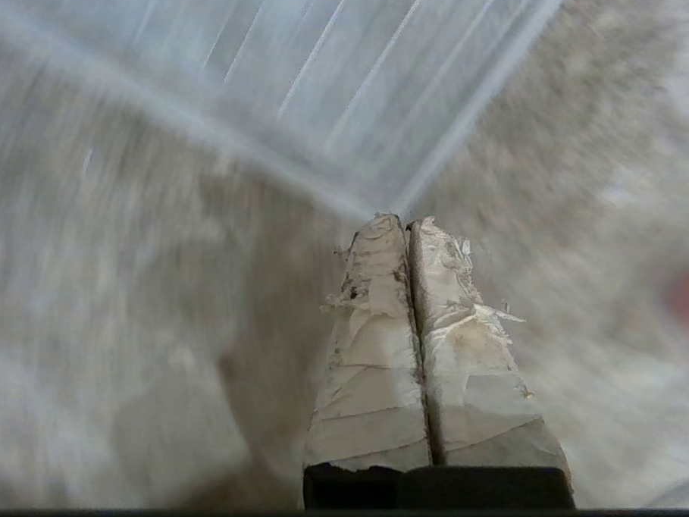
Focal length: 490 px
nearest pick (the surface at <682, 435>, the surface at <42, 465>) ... The surface at <42, 465>.
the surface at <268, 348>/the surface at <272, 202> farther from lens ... The surface at <268, 348>.
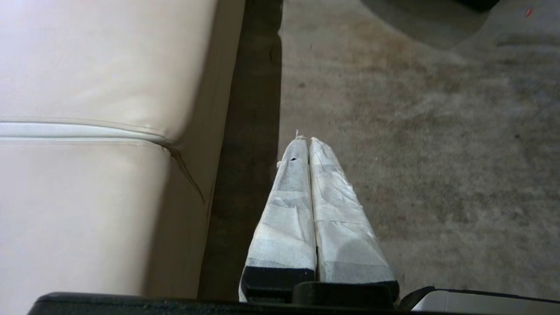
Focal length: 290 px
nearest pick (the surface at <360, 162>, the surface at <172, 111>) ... The surface at <172, 111>.
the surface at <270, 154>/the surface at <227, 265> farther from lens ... The surface at <270, 154>.
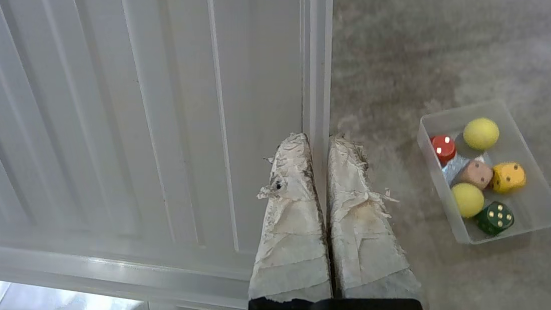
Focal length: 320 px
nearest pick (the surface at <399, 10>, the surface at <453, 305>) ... The surface at <453, 305>.
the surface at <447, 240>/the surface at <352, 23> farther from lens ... The surface at <352, 23>.
